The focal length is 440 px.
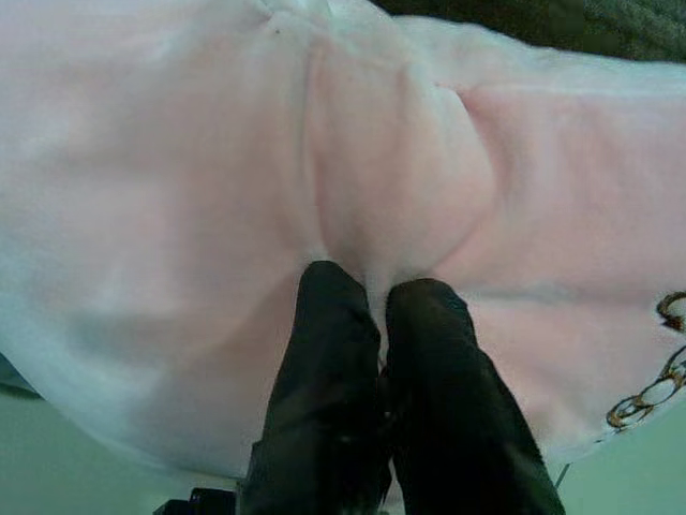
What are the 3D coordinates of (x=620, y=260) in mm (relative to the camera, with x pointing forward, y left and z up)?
(97, -62, -1)

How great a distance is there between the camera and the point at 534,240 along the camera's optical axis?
3.78 inches

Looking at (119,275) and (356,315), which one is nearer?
(356,315)

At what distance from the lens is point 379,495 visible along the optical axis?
0.067 meters

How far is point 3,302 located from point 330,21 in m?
0.112

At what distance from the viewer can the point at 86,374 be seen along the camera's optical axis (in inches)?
4.72

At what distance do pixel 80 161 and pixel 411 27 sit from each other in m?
0.080

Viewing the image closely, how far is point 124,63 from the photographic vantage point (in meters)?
0.094

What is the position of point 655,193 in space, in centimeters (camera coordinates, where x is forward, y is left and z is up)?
(9.0, -6.5, 1.3)

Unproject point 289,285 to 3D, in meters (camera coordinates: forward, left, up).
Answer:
(0.101, 0.012, -0.007)

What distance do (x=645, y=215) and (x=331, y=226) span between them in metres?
0.067

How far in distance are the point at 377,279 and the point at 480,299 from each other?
0.093 ft

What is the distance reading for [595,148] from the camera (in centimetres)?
9.2

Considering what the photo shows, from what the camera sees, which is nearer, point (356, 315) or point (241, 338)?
point (356, 315)

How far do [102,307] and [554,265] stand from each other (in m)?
0.110

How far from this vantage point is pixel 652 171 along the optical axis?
0.090 meters

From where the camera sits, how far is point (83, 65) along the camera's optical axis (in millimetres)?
96

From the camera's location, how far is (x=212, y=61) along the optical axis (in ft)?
0.296

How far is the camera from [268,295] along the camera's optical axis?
4.07 inches
